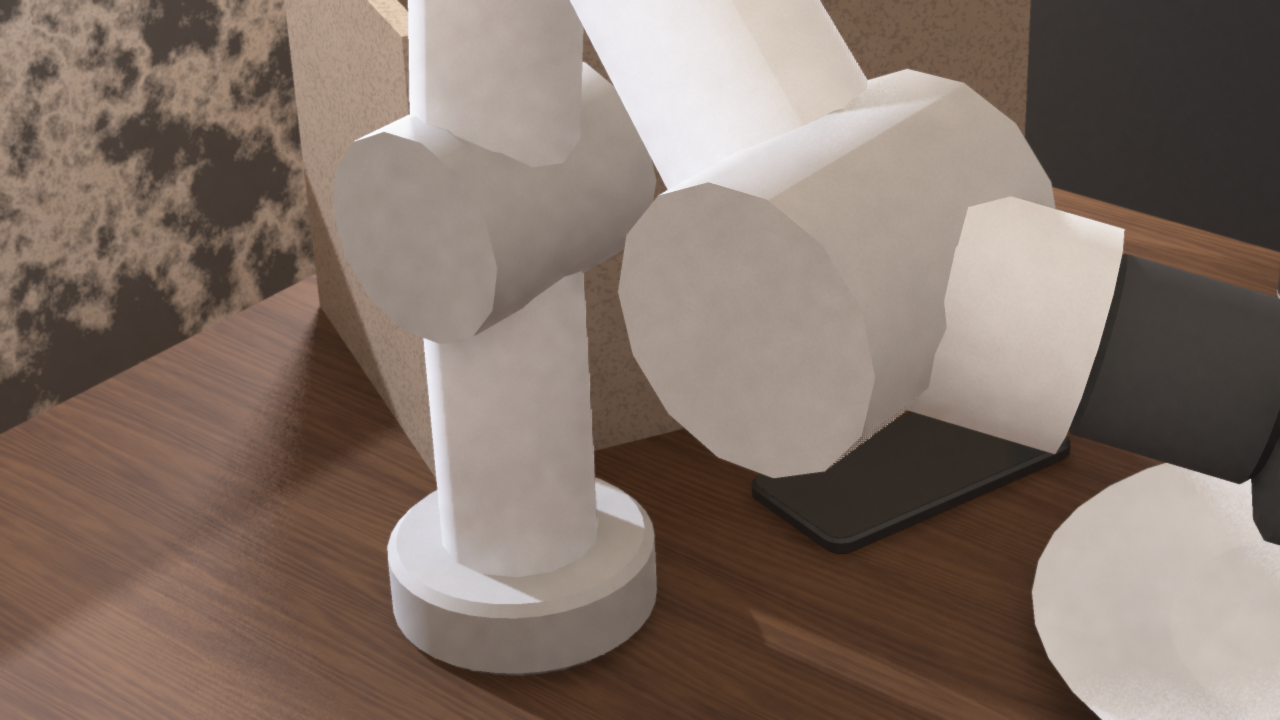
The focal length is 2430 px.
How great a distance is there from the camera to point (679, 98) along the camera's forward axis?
68.0cm

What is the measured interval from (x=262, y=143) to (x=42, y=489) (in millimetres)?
398

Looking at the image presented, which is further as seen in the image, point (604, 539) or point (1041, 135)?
point (1041, 135)

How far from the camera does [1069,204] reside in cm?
134.1

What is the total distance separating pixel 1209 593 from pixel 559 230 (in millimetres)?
320

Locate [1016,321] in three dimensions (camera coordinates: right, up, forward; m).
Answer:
(0.099, 0.010, 0.636)

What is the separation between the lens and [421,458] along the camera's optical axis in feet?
3.71

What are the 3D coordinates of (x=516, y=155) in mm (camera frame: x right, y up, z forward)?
(-45, 75, 890)

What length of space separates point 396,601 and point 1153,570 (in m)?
0.32

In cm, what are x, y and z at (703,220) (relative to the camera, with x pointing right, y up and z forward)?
(1.7, 3.6, 63.3)

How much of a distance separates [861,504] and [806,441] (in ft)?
1.41

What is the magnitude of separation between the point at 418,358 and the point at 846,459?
19.9cm

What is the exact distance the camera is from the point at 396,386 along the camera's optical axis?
1.15 metres

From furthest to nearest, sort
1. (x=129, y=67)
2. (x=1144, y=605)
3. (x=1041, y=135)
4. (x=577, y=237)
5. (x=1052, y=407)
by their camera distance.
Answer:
(x=1041, y=135), (x=129, y=67), (x=1144, y=605), (x=577, y=237), (x=1052, y=407)

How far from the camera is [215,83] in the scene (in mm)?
1423

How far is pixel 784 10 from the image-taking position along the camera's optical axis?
68.5 centimetres

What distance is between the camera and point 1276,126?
5.267 ft

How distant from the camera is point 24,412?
4.540 feet

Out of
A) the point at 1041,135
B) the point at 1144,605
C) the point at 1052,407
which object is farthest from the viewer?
the point at 1041,135

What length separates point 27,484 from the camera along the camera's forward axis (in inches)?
44.27

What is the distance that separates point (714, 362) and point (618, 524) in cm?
36.7

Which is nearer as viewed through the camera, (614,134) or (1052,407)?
(1052,407)
